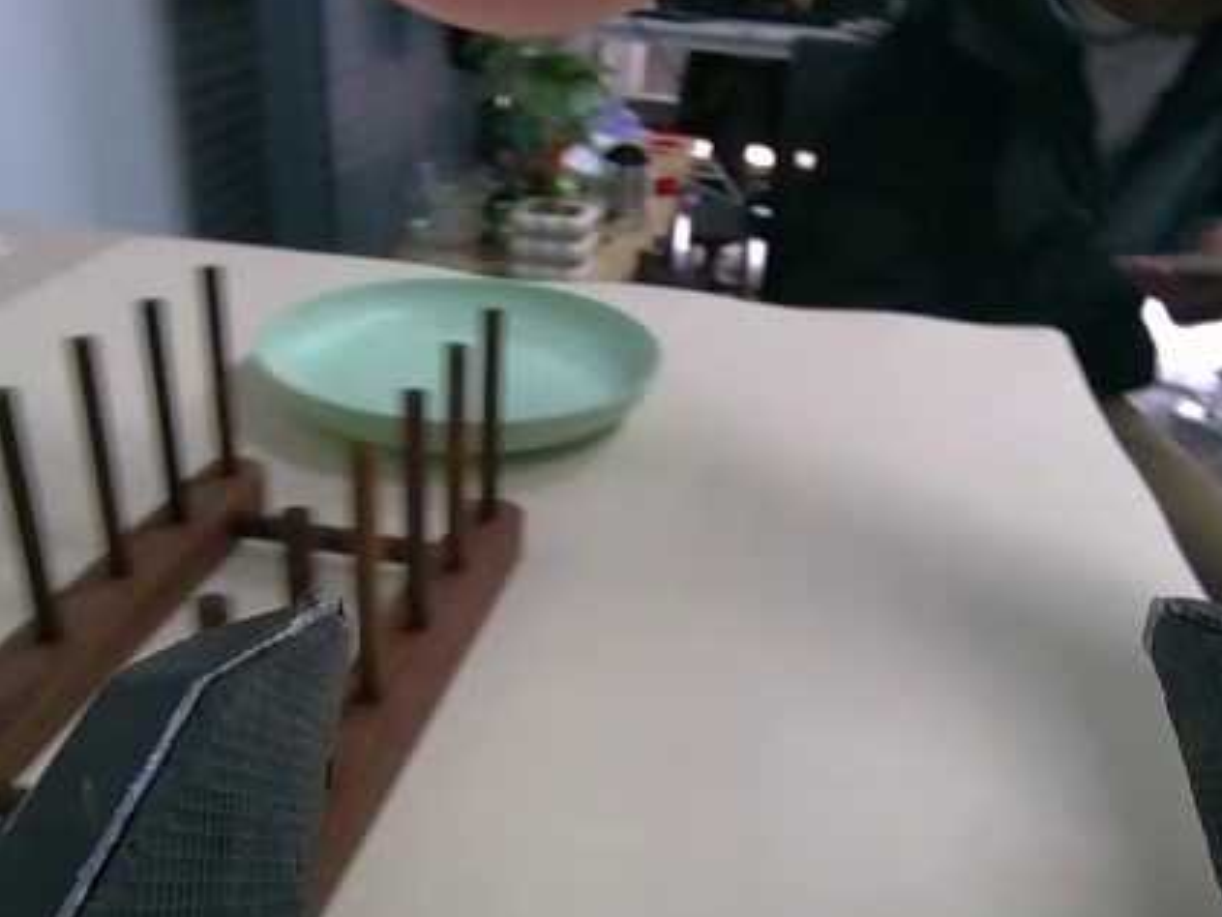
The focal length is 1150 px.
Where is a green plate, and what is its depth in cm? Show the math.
Location: (349, 346)
Edge pixels: (256, 354), (654, 372)
Apparent size = √((654 - 256)² + (372 - 354)²) = 398 px
Actual size ≈ 18.3 cm
Distance = focal length · actual size / apparent size = 1150 · 18.3 / 398 = 52.9 cm
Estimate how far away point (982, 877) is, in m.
0.301
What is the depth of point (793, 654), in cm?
38.5
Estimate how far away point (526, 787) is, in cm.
31.8
